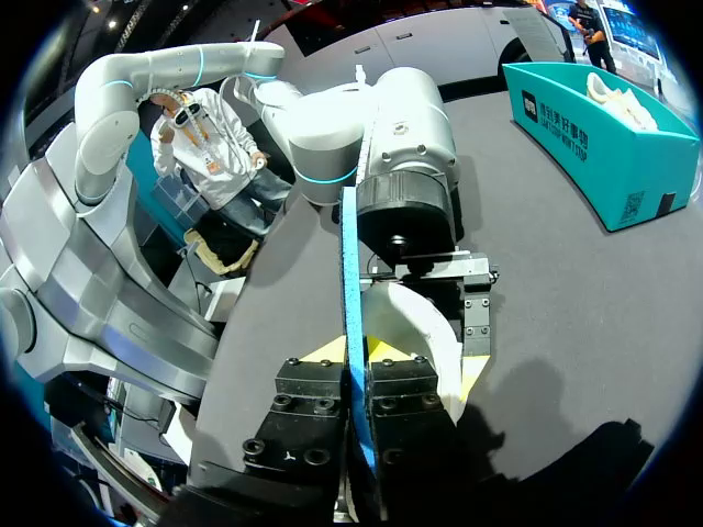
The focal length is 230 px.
Q1. camera to the point at 275,260 distance pls
Give it in millimetres. Answer in a sentence.
A1. Its depth is about 435 millimetres.

Q2. Let me know the depth of the point at 350,147. Give it in millimetres. Answer in a sentence.
A2. It's about 264 millimetres away.

Q3. Identify the one closer to the camera: the point at 385,269 or the point at 393,70. Answer in a sentence.
A3. The point at 385,269 is closer.

